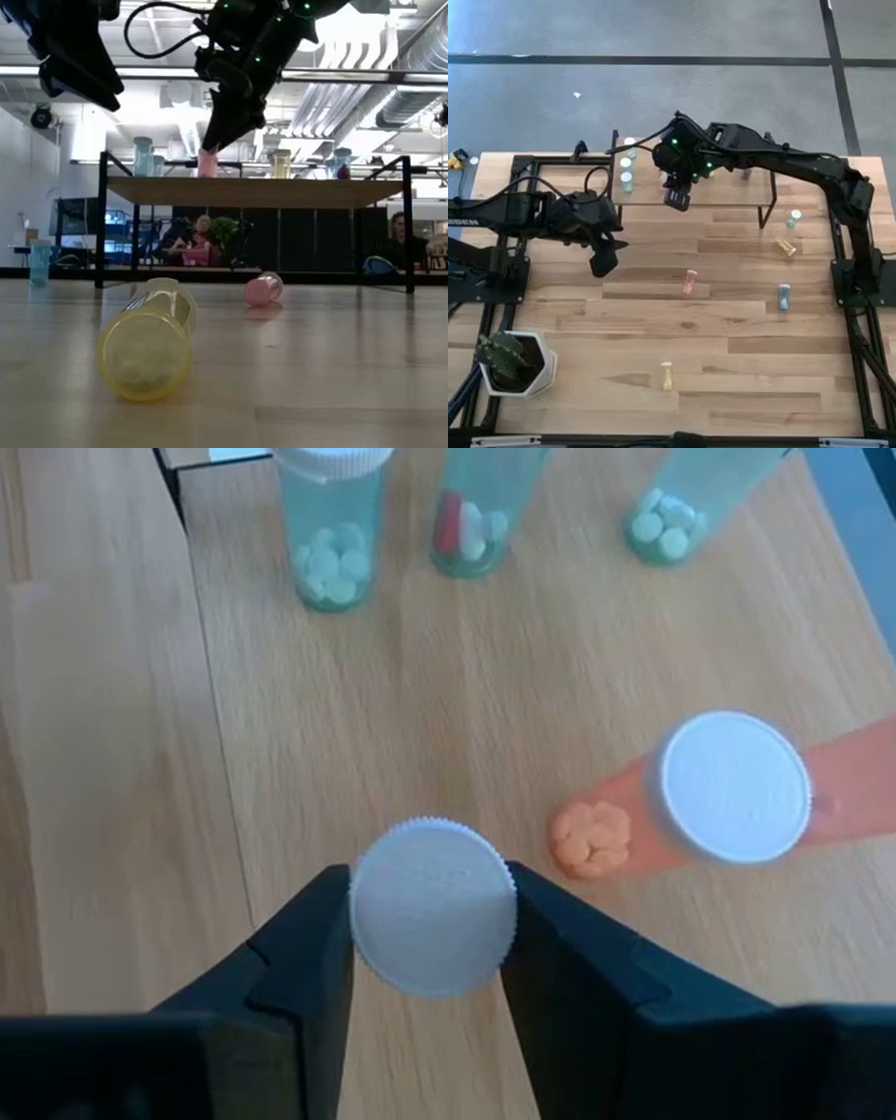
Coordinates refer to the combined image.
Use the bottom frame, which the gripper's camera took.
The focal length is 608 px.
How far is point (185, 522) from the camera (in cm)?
17.6
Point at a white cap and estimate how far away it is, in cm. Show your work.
Location: (430, 908)
Edge pixels: (432, 818), (432, 995)
Span in pixels = 995 − 818 = 177 px
Physical span ≈ 2.7 cm
Distance = focal length × physical span / span in pixels = 608 × 2.7 / 177 = 9.3 cm
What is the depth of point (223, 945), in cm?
29.0
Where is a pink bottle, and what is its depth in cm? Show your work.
Location: (734, 788)
Edge pixels: (672, 732), (684, 860)
Span in pixels = √((684 − 672)² + (860 − 732)²) = 129 px
Physical span ≈ 2.2 cm
Distance = focal length × physical span / span in pixels = 608 × 2.2 / 129 = 10.4 cm
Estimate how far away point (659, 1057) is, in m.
0.055
